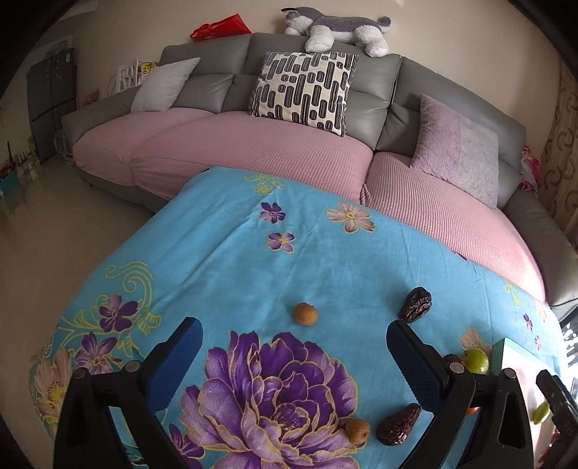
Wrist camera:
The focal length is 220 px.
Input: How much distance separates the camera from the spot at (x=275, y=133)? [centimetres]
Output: It's about 62.7 centimeters away.
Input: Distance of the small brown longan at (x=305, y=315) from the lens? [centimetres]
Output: Around 22.7 centimeters.
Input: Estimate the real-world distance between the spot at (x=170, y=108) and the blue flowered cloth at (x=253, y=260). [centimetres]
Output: 118.5 centimeters
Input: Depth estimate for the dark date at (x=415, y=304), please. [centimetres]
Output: Roughly 25.1 centimeters from the viewpoint.
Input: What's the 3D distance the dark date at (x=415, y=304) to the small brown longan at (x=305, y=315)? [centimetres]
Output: They're about 14.8 centimeters apart.
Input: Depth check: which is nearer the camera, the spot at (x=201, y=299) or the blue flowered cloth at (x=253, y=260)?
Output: The spot at (x=201, y=299).
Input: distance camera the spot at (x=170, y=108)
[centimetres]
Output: The camera is 88.3 centimeters from the spot at (x=170, y=108).
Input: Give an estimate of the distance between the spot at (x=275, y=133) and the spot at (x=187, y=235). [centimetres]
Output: Roughly 50.2 centimeters in a straight line.
